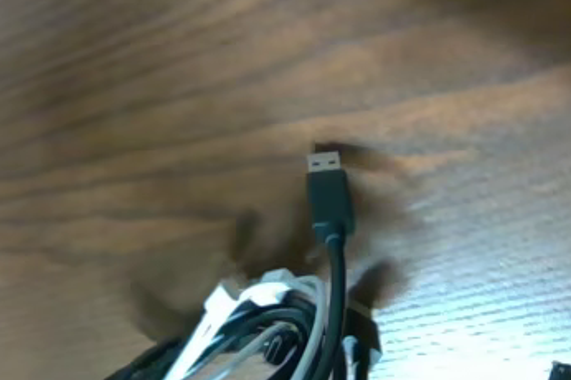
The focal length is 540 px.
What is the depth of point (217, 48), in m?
0.21
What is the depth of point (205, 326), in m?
0.21
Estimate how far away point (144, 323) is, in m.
0.25
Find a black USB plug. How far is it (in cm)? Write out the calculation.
Pixel: (325, 180)
Endpoints: (309, 199), (348, 192)
Span in pixels = √((348 − 309)² + (199 − 192)²) = 40 px
Real span ≈ 1.4 cm
Distance = focal length × real span / span in pixels = 540 × 1.4 / 40 = 18.9 cm
